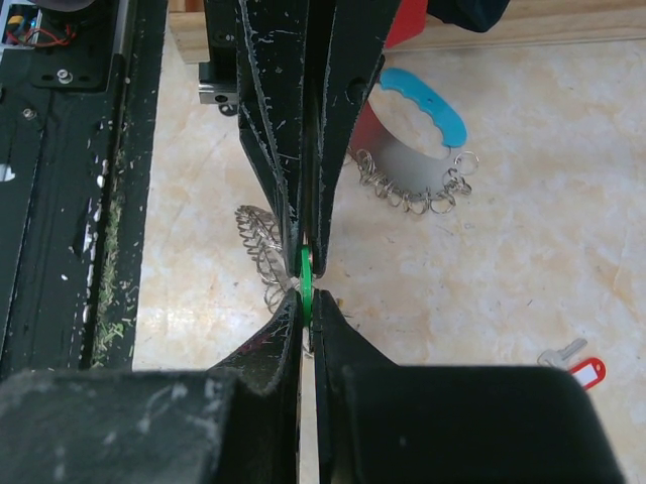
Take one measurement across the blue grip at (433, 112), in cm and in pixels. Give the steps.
Actual size ~ 11.6 cm
Opposite edges: (388, 69), (465, 143)
Size in the image = sqrt((465 - 388)**2 + (143 - 69)**2) = 107 px
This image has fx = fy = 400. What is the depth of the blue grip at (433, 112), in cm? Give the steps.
Distance from the camera = focal length * actual size / size in the image = 400 * 11.6 / 107 = 43.4 cm
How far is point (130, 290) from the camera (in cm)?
36.4
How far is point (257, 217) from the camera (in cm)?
37.1
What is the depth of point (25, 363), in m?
0.324
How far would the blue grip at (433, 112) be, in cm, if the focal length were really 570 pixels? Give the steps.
Distance from the camera = focal length * actual size / size in the image = 570 * 11.6 / 107 = 61.8 cm
